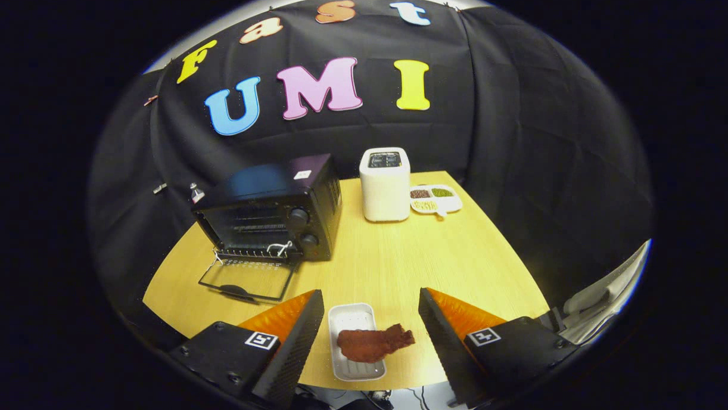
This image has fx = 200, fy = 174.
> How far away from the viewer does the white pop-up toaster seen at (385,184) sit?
17.4 inches, roughly.
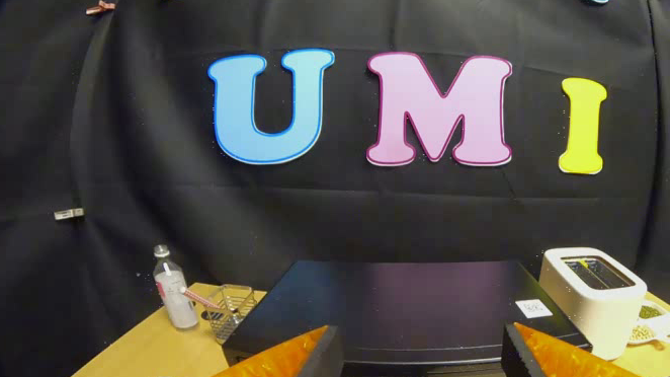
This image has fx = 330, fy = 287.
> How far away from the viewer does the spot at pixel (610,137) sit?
26.8 inches, roughly.
